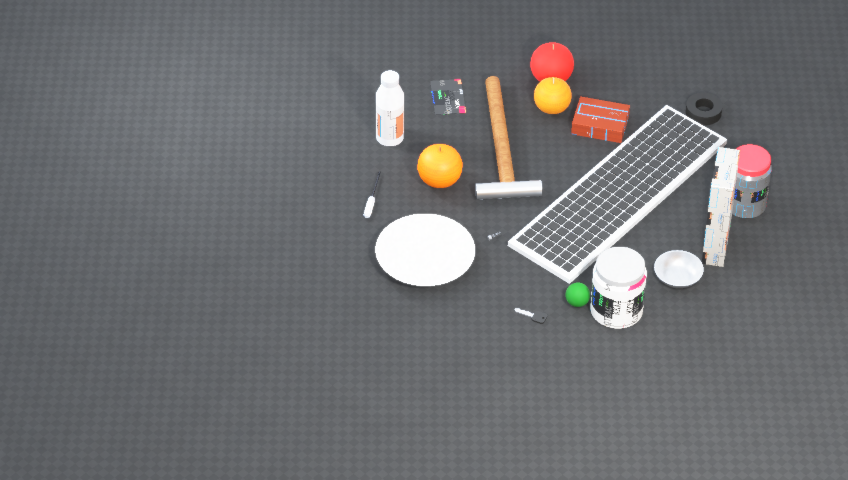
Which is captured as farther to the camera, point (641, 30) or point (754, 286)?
point (641, 30)

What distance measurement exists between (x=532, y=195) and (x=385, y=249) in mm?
278

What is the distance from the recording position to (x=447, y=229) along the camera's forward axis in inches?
181.97

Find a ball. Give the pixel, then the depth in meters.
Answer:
(577, 294), 4.494 meters

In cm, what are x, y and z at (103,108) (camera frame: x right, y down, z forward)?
(-55.5, -22.8, 483.1)

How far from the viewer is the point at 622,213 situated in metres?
4.65

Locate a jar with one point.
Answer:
(752, 181)

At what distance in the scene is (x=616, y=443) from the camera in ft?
14.19

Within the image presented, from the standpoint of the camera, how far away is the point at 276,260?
458.7 cm

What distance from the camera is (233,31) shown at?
4.97 metres

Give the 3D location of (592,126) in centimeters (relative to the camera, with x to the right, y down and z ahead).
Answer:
(28.8, -19.4, 477.4)

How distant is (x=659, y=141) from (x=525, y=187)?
26.3 centimetres

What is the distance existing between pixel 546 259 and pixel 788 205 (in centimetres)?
43.5

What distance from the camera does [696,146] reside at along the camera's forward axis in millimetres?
4762

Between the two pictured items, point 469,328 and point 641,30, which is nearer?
point 469,328

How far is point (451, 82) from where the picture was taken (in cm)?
488.5

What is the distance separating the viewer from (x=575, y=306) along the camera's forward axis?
450.9 cm

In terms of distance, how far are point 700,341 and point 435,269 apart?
45.0cm
